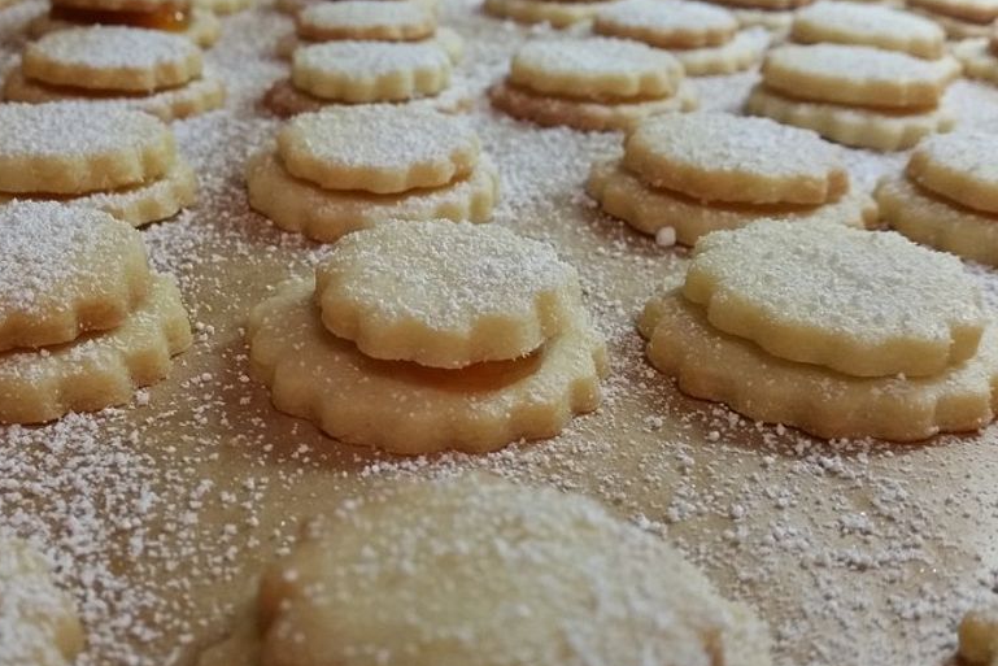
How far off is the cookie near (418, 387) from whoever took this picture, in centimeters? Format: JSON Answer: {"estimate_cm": 23.2}
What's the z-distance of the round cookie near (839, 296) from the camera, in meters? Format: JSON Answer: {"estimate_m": 0.243}
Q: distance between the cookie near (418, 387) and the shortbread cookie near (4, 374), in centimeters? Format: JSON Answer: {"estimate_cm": 5.5}
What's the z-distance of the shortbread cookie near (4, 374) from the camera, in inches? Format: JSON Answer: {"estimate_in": 9.1}
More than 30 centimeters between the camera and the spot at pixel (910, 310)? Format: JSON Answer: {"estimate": false}
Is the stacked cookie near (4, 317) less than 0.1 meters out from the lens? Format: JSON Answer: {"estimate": false}
